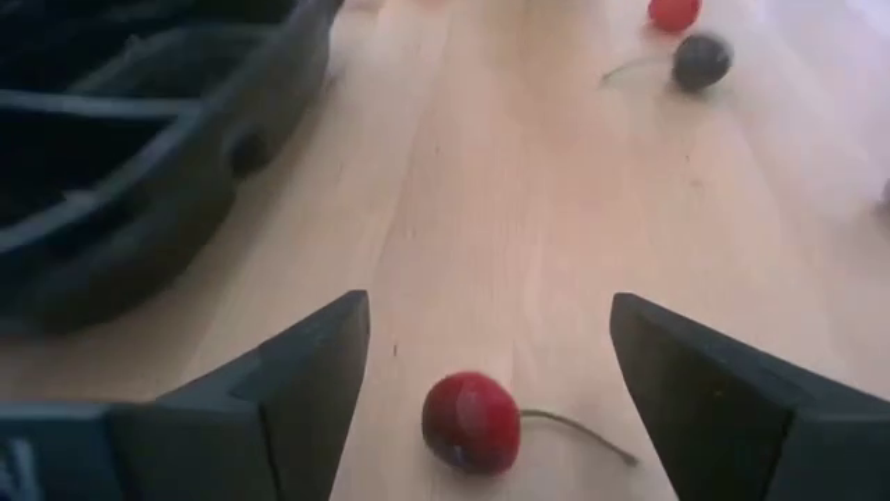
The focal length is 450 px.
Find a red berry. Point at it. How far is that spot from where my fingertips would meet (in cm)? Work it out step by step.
Where the fingertips would meet: pixel (489, 328), depth ~ 10.9 cm
Red berry: pixel (470, 412), depth ~ 10.1 cm
Forward = object depth - fingertip depth = 10.1 - 10.9 = -0.8 cm
Right of the fingertips ~ -0.5 cm
Down from the fingertips ~ 1.8 cm
Total distance = sqrt(forward**2 + right**2 + down**2) = sqrt((-0.8)**2 + (-0.5)**2 + 1.8**2) = 2.0 cm
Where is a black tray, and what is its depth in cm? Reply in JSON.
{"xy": [159, 89], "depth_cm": 22.4}
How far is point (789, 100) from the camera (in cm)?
21.3
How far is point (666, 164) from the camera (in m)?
0.18
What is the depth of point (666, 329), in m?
0.08
